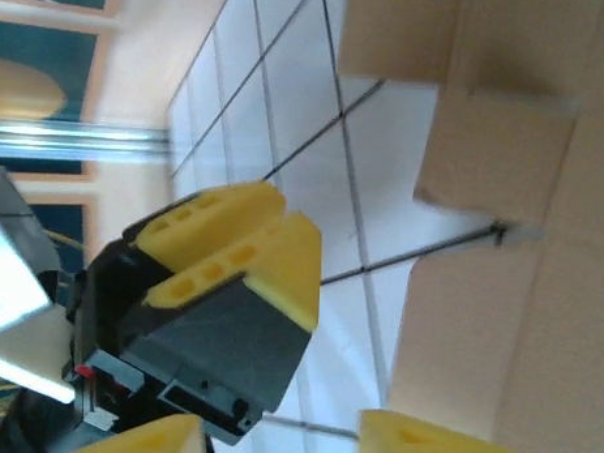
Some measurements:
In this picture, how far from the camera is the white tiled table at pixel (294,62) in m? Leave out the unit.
0.391
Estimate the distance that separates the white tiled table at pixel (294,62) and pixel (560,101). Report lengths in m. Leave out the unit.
0.226
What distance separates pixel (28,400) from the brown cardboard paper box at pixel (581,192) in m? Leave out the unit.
0.227
